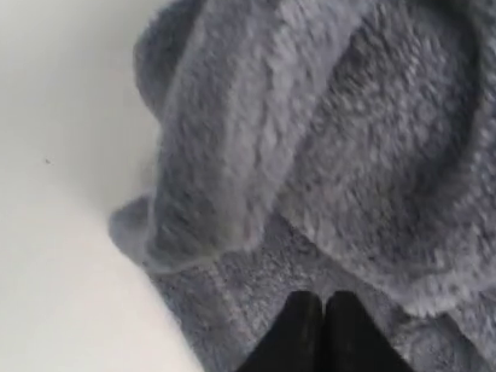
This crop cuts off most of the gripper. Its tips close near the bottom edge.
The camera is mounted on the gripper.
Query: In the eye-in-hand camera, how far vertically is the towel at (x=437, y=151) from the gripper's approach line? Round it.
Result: Up by 0.04m
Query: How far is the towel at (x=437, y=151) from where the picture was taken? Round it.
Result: 0.13m
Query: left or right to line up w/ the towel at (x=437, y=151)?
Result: Right
